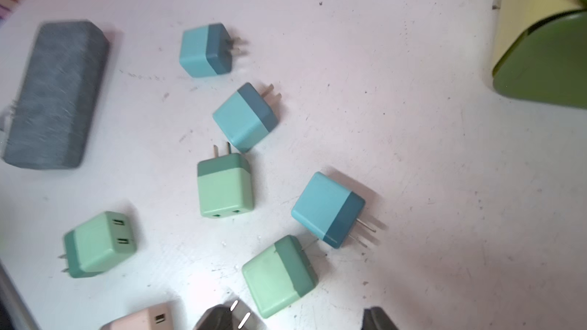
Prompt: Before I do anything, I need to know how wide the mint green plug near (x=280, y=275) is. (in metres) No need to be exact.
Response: 0.05 metres

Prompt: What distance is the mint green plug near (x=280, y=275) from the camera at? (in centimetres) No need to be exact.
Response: 18 centimetres

